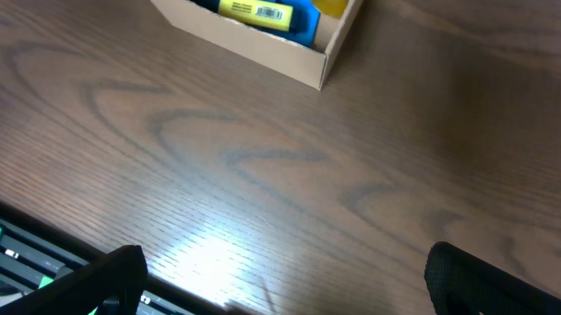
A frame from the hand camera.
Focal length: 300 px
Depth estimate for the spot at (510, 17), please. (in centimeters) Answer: 32.9
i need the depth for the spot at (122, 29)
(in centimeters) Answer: 35.7
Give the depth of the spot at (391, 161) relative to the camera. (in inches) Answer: 12.9
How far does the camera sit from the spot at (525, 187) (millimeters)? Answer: 318
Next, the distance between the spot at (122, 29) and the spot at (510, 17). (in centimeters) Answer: 44.8
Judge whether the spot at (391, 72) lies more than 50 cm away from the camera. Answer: Nope.
